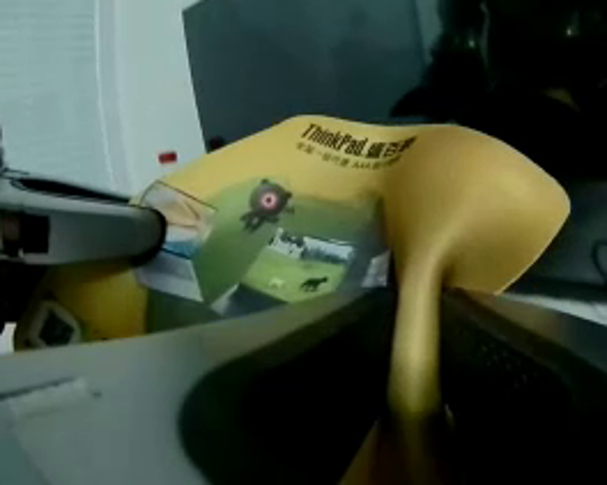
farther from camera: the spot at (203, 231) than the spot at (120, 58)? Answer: Nope.
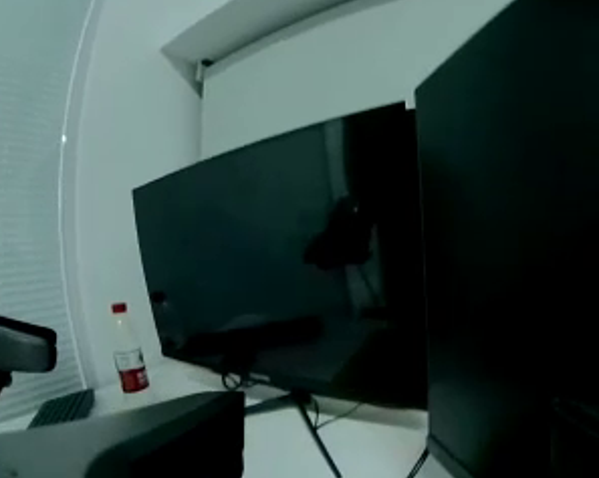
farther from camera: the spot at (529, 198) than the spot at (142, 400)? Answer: Nope.
